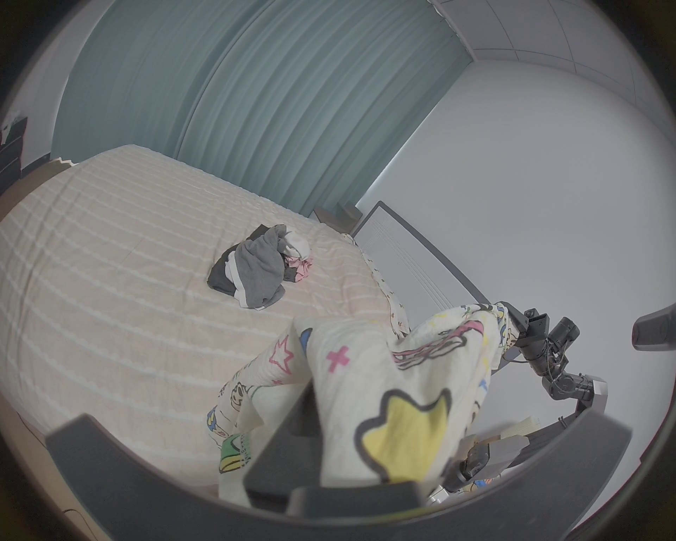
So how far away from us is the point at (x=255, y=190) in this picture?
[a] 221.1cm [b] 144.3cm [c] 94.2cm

[b] 144.3cm

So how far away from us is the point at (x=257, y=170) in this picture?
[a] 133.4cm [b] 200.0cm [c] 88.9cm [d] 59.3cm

[a] 133.4cm

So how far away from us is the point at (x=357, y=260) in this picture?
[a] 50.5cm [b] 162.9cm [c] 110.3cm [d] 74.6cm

[c] 110.3cm

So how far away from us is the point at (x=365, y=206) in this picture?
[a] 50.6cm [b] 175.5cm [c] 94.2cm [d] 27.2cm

[b] 175.5cm

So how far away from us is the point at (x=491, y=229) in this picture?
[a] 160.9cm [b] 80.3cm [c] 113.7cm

[b] 80.3cm

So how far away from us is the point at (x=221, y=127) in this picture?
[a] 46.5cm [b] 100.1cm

[b] 100.1cm

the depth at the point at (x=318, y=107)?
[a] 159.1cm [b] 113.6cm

[b] 113.6cm

